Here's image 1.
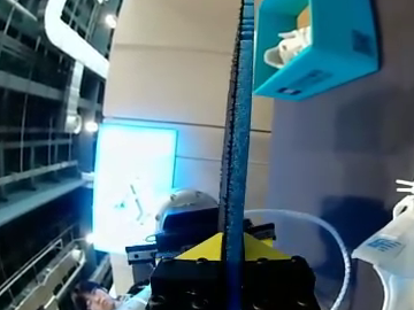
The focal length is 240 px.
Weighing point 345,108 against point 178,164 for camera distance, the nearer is point 345,108.
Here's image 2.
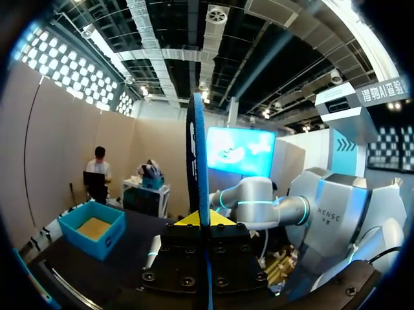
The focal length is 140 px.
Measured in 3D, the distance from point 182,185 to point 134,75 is 5.688 m.
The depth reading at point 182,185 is 2.488 m.
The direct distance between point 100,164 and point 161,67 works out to 4.158 m.
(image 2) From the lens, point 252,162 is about 1.787 m away.
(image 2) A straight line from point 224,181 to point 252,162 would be 0.653 m long.
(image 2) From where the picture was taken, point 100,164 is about 1.834 m away.
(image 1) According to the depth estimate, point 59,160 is 5.875 m from the camera.
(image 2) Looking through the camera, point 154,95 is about 6.521 m away.
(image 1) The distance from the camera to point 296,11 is 0.629 m.
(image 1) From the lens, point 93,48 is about 5.030 m away.
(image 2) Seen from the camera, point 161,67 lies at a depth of 4.088 m.
